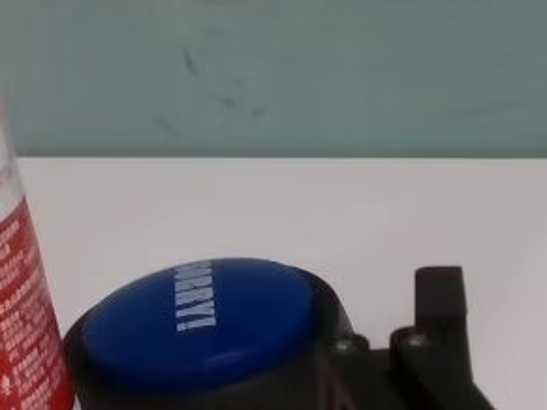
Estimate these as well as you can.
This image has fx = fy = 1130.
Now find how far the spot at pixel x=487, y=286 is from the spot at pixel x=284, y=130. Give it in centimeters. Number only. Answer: 17
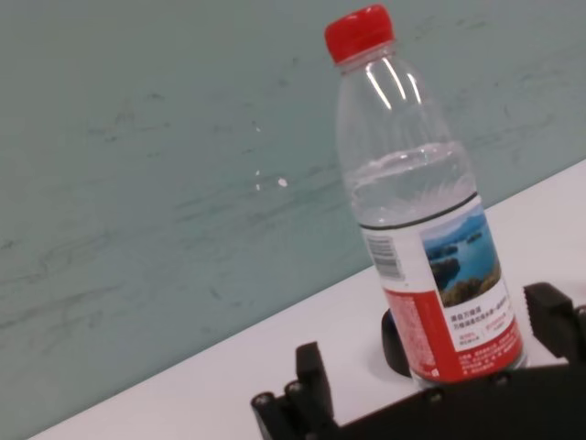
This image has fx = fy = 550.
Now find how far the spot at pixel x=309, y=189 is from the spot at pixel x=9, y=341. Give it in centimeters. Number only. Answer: 31
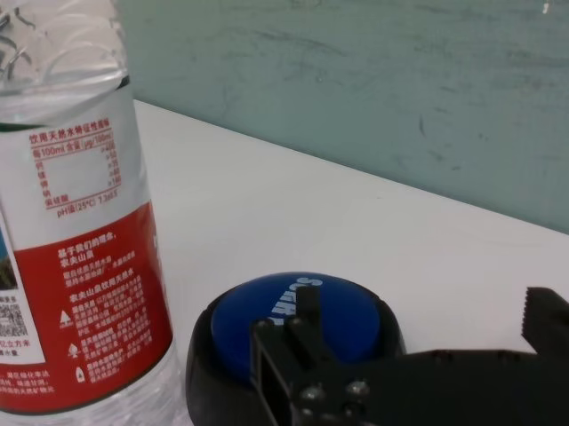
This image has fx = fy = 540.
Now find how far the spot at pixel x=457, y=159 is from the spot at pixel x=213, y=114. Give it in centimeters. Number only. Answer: 32
